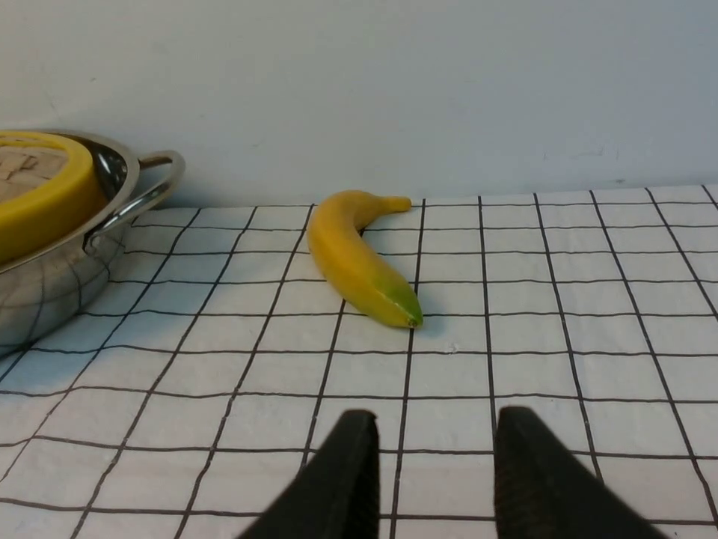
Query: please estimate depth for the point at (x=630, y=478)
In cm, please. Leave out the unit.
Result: 31.5
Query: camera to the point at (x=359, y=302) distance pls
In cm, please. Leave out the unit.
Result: 43.5
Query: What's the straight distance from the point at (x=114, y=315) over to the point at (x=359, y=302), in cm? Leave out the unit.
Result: 17.1
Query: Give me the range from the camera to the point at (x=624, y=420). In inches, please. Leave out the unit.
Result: 13.6
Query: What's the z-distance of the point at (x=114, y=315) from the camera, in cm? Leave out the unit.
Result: 47.6
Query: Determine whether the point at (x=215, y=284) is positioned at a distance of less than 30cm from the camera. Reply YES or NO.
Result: NO
